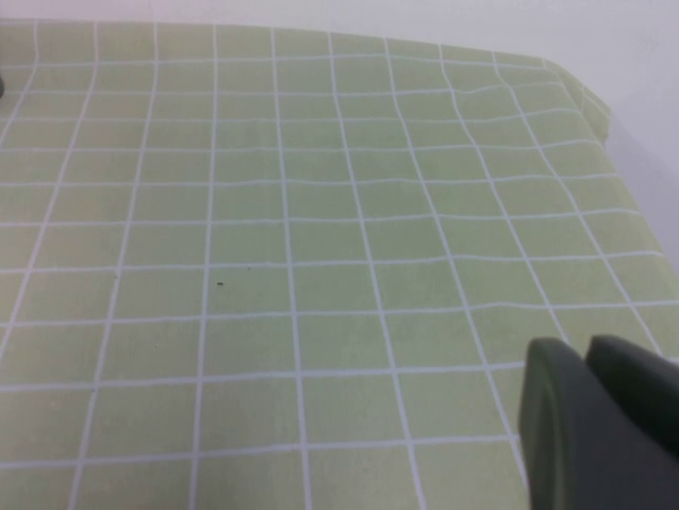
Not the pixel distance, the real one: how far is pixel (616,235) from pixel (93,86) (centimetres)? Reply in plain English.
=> The actual distance between pixel (616,235) and pixel (93,86) is close to 39.5 centimeters.
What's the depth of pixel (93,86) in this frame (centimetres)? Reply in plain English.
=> From the lens, pixel (93,86) is about 49.9 centimeters away.
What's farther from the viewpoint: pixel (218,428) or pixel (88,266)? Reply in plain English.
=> Comparing pixel (88,266) and pixel (218,428), the more distant object is pixel (88,266).
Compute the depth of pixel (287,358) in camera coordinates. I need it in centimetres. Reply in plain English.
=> The estimated depth of pixel (287,358) from the camera is 32.3 centimeters.
